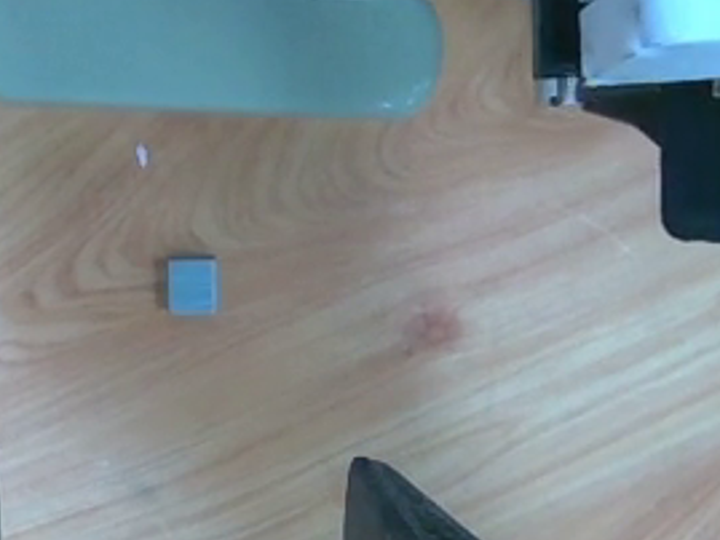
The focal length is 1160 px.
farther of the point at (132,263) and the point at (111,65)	The point at (132,263)
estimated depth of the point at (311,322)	312 millimeters
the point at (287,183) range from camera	305 millimeters
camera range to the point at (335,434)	319 millimeters
